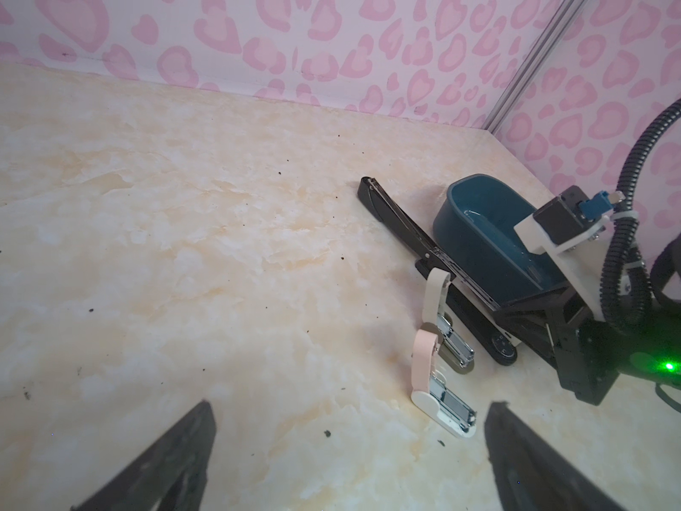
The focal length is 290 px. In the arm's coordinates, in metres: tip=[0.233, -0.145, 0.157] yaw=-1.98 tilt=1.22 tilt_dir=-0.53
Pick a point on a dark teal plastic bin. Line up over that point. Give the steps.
Dark teal plastic bin: at (471, 243)
Going straight down, the gripper lands at: (277, 480)
Gap right in the image ≈ 0.203 m
Gap up in the image ≈ 0.226 m
Image right, in the arm's axes = (cos(yaw), sin(yaw)) = (cos(-1.98), sin(-1.98)) = (-0.398, -0.917)
Image up, in the arm's axes = (-sin(yaw), cos(yaw)) = (0.917, -0.398)
Move = gap right × image right + gap up × image up = 0.203 × (-0.398, -0.917) + 0.226 × (0.917, -0.398) = (0.126, -0.276) m
New position = tip + move = (0.233, -0.145) + (0.126, -0.276) = (0.359, -0.421) m
Distance to move = √(0.126² + (-0.276)²) = 0.303 m
Lined up already (within 0.02 m)? 0.303 ≥ 0.02, so no
